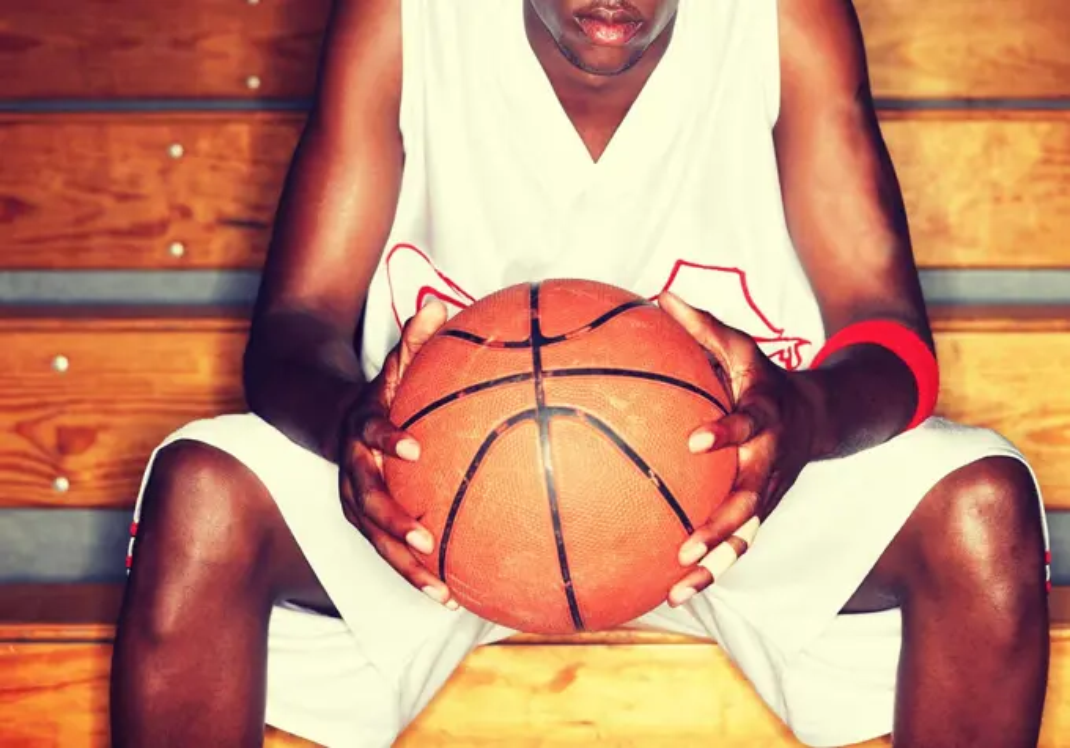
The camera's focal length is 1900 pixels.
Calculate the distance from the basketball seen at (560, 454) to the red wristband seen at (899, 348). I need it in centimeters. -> My estimate is 34.2 centimeters.
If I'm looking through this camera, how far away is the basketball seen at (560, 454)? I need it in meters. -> Roughly 1.272 meters.
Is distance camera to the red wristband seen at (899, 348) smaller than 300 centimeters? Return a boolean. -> True
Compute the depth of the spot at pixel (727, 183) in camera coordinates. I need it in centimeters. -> It's about 169.6 centimeters away.
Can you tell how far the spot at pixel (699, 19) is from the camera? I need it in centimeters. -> The spot at pixel (699, 19) sits about 168.4 centimeters away.
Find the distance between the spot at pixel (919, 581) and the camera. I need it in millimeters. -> Estimated at 1409 millimeters.
